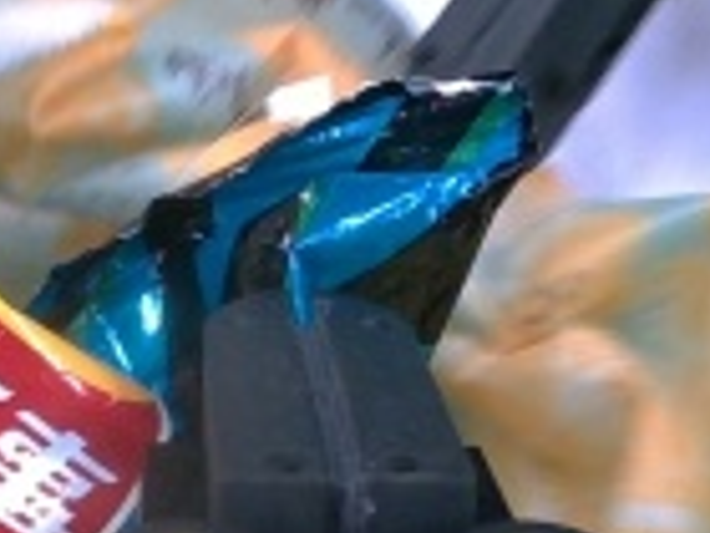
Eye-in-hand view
### How far is the point at (707,312) from where the picture was taken?
Maybe 0.215 metres.

### From where this photo was taken, how far away is the point at (266,423)?
Roughly 0.087 metres.

### Figure out whether the point at (458,474) or the point at (616,38) is nearer the camera.
The closer one is the point at (458,474).

